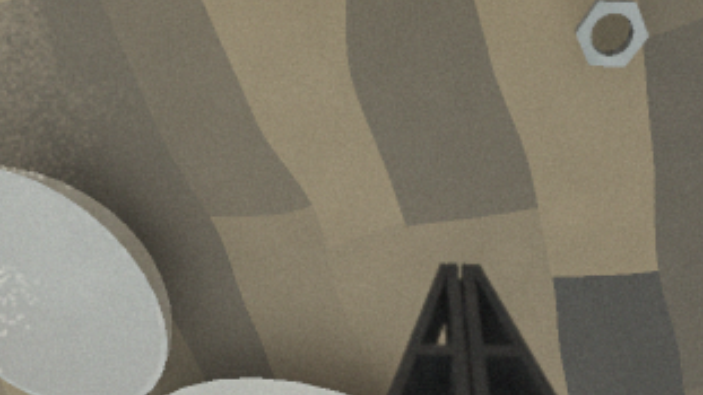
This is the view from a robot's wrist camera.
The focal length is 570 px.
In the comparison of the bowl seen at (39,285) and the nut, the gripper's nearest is the nut.
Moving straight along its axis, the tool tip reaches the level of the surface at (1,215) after 12.5 cm.
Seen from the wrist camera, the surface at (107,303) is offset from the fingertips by 16.7 cm left.
